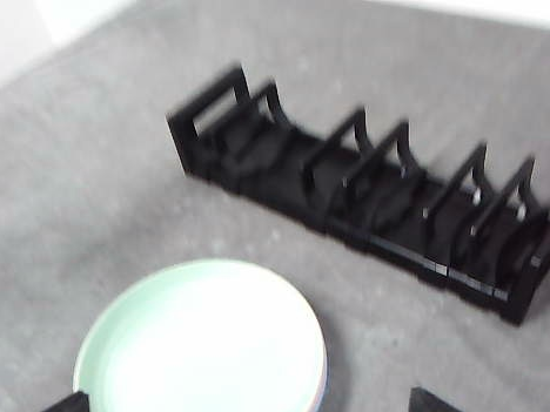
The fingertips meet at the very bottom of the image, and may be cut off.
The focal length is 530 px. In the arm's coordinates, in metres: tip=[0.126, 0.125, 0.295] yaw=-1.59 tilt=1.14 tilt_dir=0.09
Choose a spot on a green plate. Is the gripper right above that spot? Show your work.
Green plate: pixel (201, 366)
Where the gripper would land: below the image
Offset right in the image: about -0.100 m
Offset up in the image: about 0.194 m
Image right, in the arm's axes = (cos(yaw), sin(yaw)) = (cos(-1.59), sin(-1.59)) = (-0.019, -1.000)
Image up, in the arm's axes = (-sin(yaw), cos(yaw)) = (1.000, -0.019)
Move = offset right * image right + offset up * image up = -0.100 * (-0.019, -1.000) + 0.194 * (1.000, -0.019) = (0.196, 0.096) m
Target = tip + move = (0.126, 0.125) + (0.196, 0.096) = (0.322, 0.221) m
Length of the move = sqrt(0.196^2 + 0.096^2) = 0.218 m
Lined up (within 0.02 m)? 0.218 >= 0.02, so no
